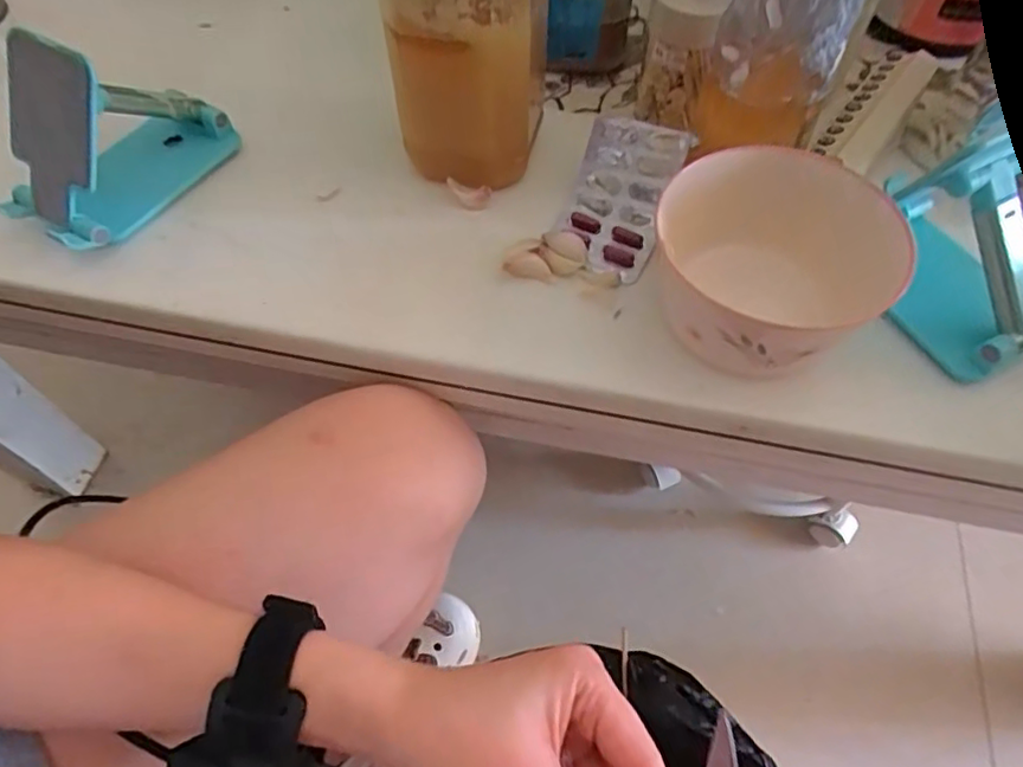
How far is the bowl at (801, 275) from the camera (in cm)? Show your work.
Edges: (658, 261), (915, 261)
Real size ≈ 12.3 cm
Size in pixels = 915 - 658 = 257 px
Focal length ≈ 670 px
Depth = focal length · real size / size in pixels = 670 · 12.3 / 257 = 32.1 cm
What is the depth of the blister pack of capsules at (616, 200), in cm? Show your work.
Edges: (647, 122), (590, 268)
Real size ≈ 8.7 cm
Size in pixels = √((647 - 590)² + (268 - 122)²) = 157 px
Depth = focal length · real size / size in pixels = 670 · 8.7 / 157 = 37.1 cm
